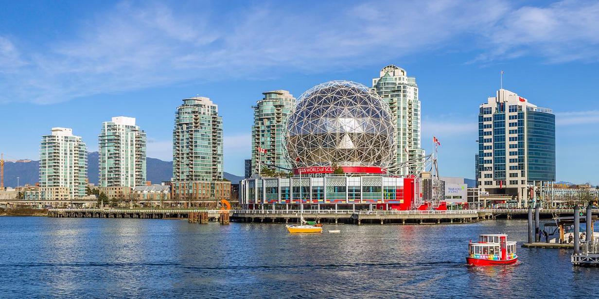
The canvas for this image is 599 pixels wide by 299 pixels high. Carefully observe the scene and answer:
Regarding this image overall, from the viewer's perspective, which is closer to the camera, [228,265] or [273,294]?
[273,294]

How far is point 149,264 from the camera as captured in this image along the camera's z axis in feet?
257

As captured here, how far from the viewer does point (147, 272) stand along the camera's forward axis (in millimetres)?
71750

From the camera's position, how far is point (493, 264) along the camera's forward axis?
7425 centimetres

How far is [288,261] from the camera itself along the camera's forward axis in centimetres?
7825

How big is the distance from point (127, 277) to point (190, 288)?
30.9ft

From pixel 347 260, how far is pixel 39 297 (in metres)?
33.1

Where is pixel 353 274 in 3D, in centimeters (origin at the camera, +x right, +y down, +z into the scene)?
(511, 1178, 6875)

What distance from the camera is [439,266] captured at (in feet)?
243

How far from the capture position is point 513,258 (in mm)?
74938

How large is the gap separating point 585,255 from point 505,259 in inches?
303

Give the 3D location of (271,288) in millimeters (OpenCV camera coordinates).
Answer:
(-2369, 11742, 61812)

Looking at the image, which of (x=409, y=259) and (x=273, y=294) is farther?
(x=409, y=259)

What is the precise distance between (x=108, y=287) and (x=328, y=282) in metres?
19.1

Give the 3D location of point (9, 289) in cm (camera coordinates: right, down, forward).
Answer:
(-2493, 1202, 6281)

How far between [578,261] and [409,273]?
17187 mm

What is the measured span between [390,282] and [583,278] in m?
17.2

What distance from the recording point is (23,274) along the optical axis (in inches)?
2830

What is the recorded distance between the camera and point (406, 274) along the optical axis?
224ft

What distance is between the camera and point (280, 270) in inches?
2827

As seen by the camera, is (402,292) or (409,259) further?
(409,259)
